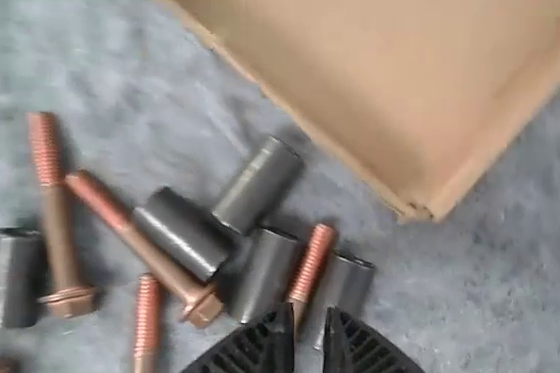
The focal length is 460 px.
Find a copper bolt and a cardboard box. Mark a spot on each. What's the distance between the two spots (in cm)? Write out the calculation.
Copper bolt: pixel (202, 307), depth ≈ 16.1 cm
Cardboard box: pixel (416, 89), depth ≈ 17.3 cm
Gap in the image plane ≈ 11.1 cm
Depth gap = 17.3 − 16.1 = 1.2 cm
Distance = √(gap in the image plane² + depth gap²) = √(11.1² + 1.2²) = 11.2 cm
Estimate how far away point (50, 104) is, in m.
0.175
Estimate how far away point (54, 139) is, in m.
0.175
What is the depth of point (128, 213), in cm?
17.3
